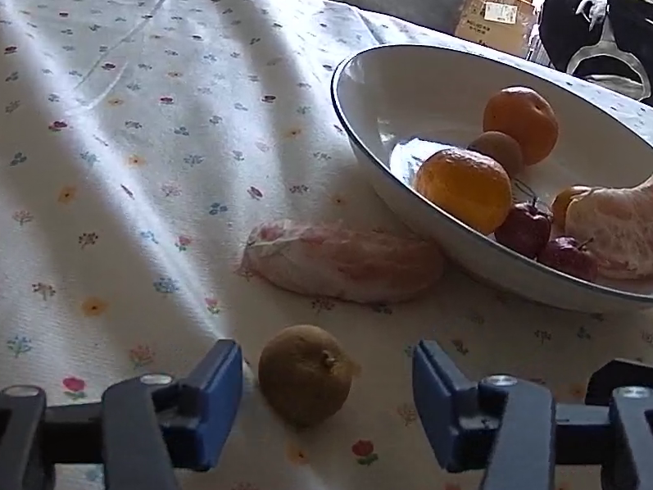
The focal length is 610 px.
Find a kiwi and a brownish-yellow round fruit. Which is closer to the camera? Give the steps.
Kiwi: pixel (306, 374), depth ≈ 15.8 cm
Brownish-yellow round fruit: pixel (461, 182), depth ≈ 23.4 cm
Compare the depths: 15.8 < 23.4
Answer: kiwi
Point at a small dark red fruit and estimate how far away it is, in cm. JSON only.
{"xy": [566, 251], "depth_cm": 23.3}
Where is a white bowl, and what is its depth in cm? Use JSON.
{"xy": [407, 100], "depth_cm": 31.7}
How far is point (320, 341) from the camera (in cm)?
16.4
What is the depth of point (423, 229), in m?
0.223
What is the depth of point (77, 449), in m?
0.087
